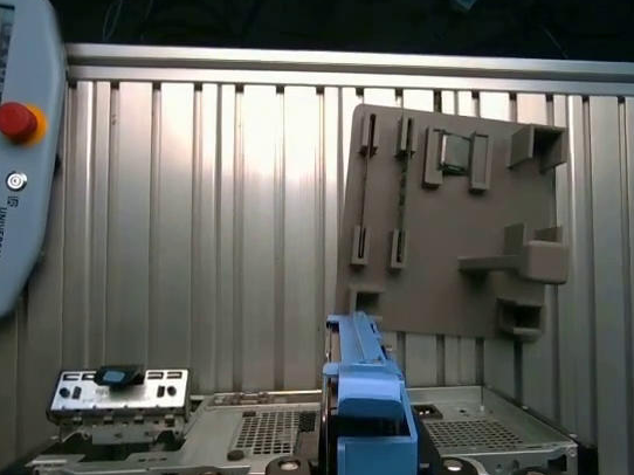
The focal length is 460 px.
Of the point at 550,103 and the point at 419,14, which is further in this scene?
the point at 419,14

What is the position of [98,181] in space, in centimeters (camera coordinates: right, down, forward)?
(-20.9, -5.3, 45.2)

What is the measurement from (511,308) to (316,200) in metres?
0.217

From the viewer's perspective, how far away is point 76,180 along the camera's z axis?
17.77 inches

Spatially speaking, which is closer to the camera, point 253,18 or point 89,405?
point 89,405

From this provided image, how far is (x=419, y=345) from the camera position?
1.477 ft

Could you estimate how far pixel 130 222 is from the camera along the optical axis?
451 mm

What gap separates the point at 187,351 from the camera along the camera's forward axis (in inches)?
17.45

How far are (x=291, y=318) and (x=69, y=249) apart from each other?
222mm

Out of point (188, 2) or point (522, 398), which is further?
point (188, 2)

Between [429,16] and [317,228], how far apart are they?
117.0cm

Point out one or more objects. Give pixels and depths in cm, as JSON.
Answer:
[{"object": "disk", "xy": [365, 393], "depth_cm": 12.1}, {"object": "grey plastic plate", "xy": [453, 234], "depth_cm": 45.3}, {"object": "ribbed worktop", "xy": [229, 199], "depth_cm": 45.6}]

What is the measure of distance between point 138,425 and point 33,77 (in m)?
0.317

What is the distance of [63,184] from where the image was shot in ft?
1.479

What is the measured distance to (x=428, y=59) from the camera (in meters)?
0.473

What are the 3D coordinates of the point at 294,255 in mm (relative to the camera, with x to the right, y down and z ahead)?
(-22, 18, 454)

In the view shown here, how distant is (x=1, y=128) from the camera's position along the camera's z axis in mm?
397

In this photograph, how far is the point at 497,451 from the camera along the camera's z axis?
27.9 cm
